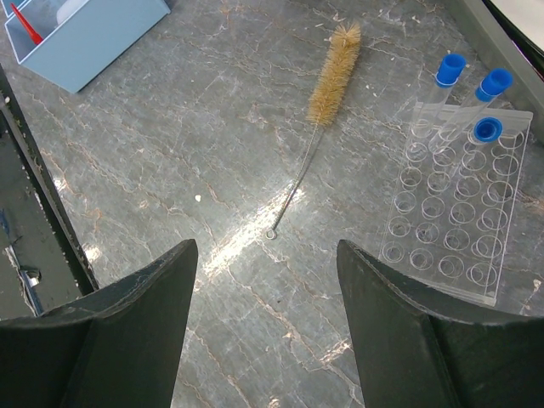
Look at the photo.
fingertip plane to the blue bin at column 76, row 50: 30.4 centimetres
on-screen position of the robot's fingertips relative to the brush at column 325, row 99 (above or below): below
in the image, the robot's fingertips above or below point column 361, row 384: above
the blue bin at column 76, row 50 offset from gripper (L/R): left by 22.1 centimetres
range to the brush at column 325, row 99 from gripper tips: 19.1 centimetres
